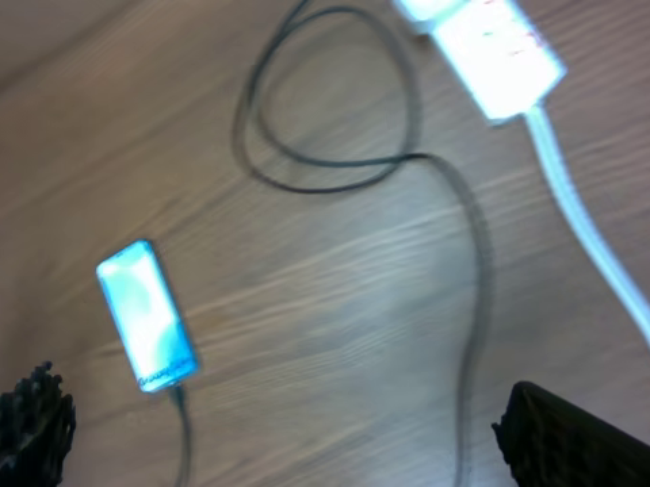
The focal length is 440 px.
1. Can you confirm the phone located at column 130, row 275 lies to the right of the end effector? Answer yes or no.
no
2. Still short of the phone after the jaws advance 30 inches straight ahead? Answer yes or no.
no
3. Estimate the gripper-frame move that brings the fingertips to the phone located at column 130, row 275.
7.3 inches to the left; 6.6 inches down; 14.1 inches forward
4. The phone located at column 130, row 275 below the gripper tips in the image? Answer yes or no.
no
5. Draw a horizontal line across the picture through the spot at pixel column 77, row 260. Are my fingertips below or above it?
below
